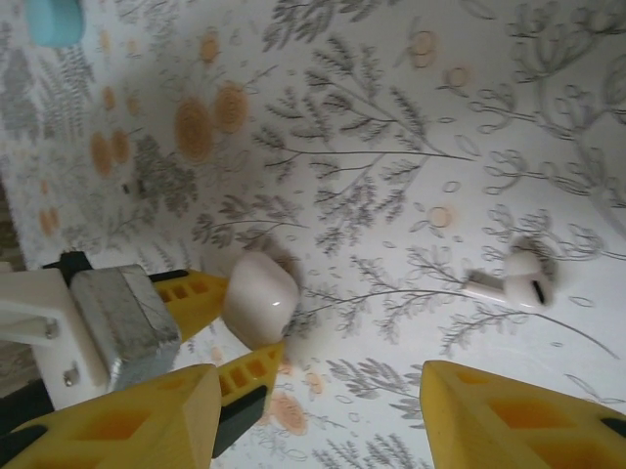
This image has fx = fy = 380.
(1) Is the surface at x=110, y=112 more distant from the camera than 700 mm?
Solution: no
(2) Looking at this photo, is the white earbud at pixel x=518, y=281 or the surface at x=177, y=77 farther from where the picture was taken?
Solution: That would be the surface at x=177, y=77.
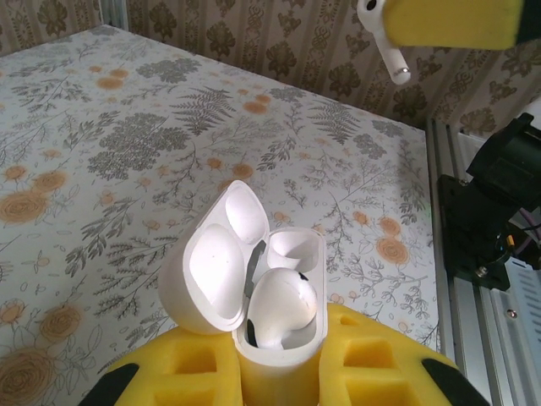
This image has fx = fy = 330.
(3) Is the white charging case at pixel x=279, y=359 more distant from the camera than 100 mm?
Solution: no
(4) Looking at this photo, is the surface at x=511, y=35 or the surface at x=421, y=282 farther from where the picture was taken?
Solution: That would be the surface at x=421, y=282.
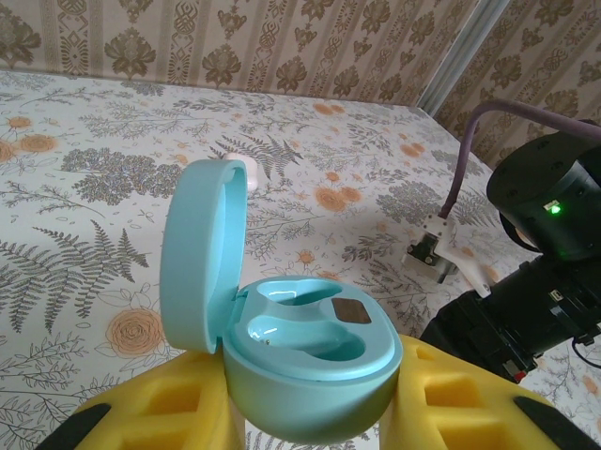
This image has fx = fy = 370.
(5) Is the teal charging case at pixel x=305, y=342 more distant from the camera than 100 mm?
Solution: no
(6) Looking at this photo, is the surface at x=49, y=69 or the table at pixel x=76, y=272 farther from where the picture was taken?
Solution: That would be the surface at x=49, y=69.
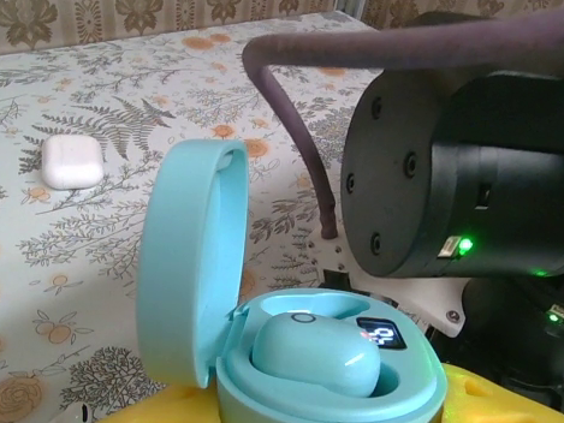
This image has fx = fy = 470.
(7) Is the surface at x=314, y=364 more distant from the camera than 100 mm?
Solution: no
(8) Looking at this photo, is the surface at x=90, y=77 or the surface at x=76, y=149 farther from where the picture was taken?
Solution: That would be the surface at x=90, y=77.
